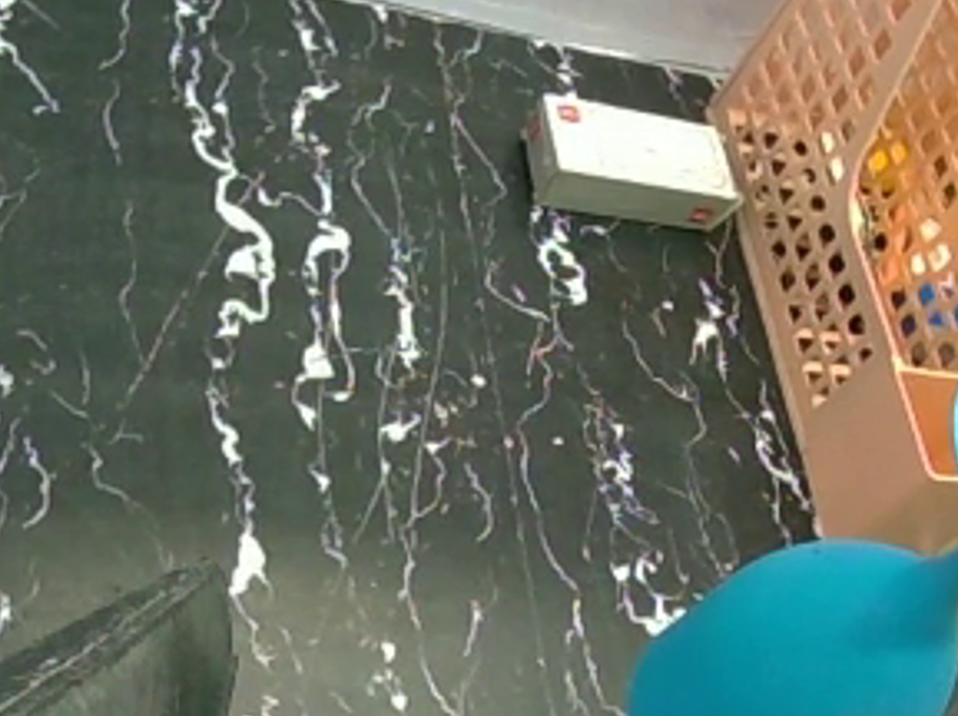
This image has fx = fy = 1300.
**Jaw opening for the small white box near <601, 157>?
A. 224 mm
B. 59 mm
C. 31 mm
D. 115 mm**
B

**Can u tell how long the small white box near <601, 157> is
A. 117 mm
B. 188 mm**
A

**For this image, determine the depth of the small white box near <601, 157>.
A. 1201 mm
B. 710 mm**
B

